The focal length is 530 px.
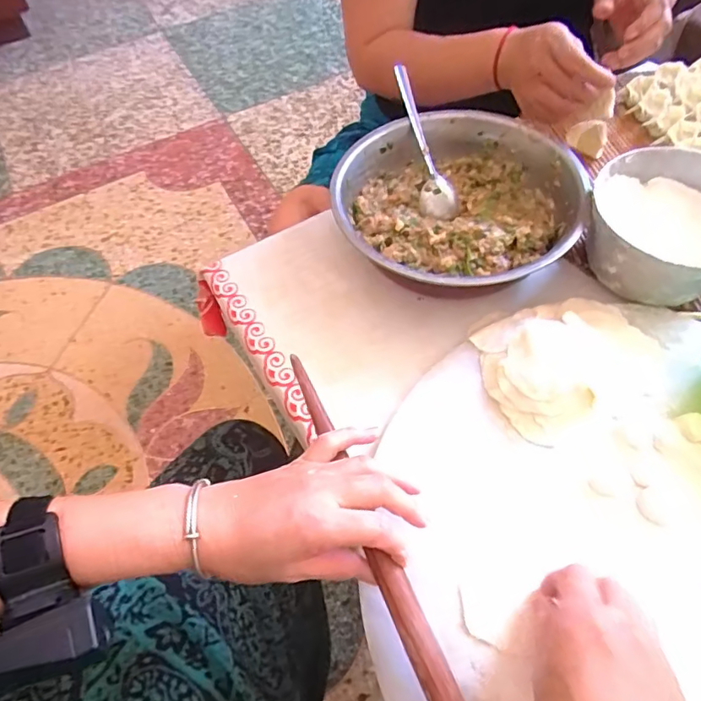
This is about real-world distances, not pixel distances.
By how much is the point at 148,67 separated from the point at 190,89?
0.899 ft

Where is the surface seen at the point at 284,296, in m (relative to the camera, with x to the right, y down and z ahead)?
(-0.069, -0.057, 0.546)

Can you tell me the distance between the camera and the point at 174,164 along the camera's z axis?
1.64 m

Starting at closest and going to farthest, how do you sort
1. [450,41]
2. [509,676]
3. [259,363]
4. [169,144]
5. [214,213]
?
[509,676] → [259,363] → [450,41] → [214,213] → [169,144]

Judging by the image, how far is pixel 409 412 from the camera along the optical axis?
451 mm

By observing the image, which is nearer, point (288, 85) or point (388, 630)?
point (388, 630)

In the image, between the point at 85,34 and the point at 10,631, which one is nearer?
the point at 10,631

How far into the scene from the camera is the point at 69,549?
11.98 inches

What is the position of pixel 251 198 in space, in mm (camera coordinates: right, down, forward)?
(-292, -447, 1551)

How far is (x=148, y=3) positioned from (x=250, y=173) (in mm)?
1250

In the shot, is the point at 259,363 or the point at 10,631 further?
the point at 259,363

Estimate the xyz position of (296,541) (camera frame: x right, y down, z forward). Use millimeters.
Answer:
(-33, 115, 316)

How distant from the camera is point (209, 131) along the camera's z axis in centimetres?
172.2

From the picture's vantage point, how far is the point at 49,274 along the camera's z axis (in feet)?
4.65

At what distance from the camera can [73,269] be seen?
1412 mm

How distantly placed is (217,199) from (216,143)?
0.854 ft

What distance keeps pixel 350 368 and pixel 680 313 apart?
0.31 meters

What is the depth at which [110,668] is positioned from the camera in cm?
38.7

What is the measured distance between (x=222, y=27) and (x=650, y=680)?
251.3 centimetres

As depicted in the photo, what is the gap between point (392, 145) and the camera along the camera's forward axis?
587 mm

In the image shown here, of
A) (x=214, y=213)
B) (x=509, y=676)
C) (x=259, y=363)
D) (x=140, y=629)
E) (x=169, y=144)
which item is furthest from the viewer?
(x=169, y=144)

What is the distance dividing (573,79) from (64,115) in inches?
71.99

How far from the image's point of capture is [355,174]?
0.56m
